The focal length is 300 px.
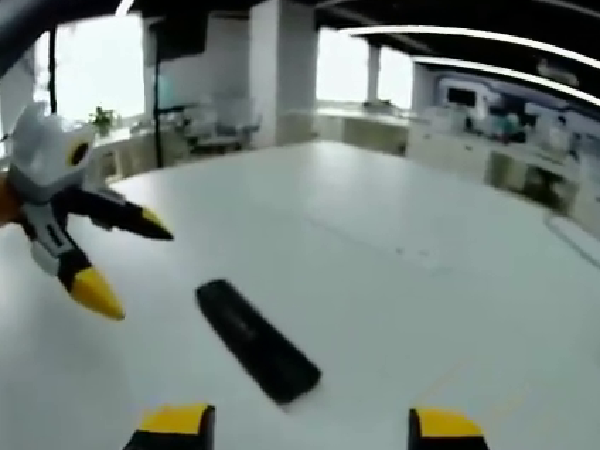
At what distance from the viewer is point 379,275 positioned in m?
0.326

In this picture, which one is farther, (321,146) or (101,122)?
(101,122)

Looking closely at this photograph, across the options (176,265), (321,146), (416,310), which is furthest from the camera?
(321,146)

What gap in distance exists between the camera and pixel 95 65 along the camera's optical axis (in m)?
2.440

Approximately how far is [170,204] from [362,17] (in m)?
4.639

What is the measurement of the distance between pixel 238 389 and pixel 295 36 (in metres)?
4.126

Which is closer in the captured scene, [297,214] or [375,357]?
[375,357]

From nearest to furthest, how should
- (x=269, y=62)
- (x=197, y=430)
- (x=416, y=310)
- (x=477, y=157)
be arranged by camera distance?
1. (x=197, y=430)
2. (x=416, y=310)
3. (x=477, y=157)
4. (x=269, y=62)

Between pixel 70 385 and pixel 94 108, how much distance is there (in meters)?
3.238

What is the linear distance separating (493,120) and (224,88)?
3634 mm

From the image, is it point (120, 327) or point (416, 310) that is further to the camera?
point (416, 310)

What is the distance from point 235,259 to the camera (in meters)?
0.350

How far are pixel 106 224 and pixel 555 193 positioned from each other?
11.243 ft

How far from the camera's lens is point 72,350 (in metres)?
0.199

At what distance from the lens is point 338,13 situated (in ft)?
11.858

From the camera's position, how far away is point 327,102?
415.1 cm

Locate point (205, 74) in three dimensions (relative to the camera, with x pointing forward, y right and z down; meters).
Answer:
(3.510, -1.245, -2.046)

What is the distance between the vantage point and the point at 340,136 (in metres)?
3.214

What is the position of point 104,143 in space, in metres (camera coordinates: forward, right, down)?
(1.793, -1.417, -0.640)

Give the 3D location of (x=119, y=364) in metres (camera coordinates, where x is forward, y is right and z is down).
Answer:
(0.196, -0.152, 0.110)

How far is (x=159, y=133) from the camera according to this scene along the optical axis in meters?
1.742

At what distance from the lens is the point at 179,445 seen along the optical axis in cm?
6.5

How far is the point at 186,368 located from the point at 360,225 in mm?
323
